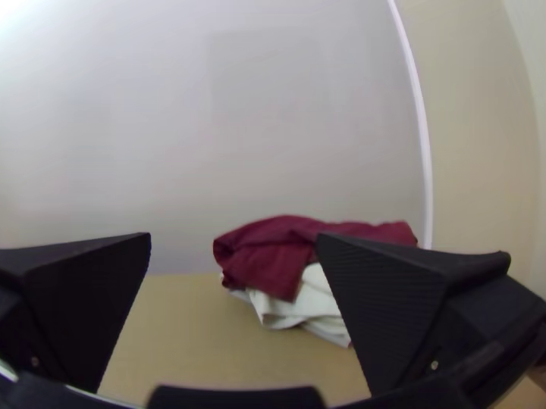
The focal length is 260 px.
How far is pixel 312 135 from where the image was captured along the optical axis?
0.638 metres

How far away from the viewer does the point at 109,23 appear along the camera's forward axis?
1.652 feet

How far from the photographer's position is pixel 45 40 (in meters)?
0.469

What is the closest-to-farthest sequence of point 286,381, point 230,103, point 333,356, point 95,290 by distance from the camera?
point 95,290, point 286,381, point 333,356, point 230,103

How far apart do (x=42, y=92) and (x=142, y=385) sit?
83.6 centimetres

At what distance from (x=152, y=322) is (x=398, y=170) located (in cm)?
69.9

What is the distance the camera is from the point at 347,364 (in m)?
0.254

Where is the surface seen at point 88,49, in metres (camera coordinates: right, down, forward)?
(-0.526, -0.441, 0.510)

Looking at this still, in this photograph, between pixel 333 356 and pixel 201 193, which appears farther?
pixel 201 193

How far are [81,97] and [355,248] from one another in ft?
2.564

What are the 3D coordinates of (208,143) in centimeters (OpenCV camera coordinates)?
(-15.5, -14.8, 60.9)

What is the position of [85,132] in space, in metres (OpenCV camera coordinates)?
(-0.510, -0.188, 0.557)

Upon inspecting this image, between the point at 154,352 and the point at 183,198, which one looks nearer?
the point at 154,352

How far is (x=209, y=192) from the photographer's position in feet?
2.058

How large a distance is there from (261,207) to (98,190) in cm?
44.2

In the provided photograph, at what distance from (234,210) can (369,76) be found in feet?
1.709

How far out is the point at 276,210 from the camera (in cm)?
65.4

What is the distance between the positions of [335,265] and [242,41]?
65.7 cm

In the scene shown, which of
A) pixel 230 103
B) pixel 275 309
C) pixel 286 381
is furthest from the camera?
pixel 230 103

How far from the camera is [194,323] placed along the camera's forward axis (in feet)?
1.219

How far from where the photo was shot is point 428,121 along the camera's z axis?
0.658 metres

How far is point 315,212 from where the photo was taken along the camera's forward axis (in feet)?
2.189

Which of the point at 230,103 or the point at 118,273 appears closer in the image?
the point at 118,273
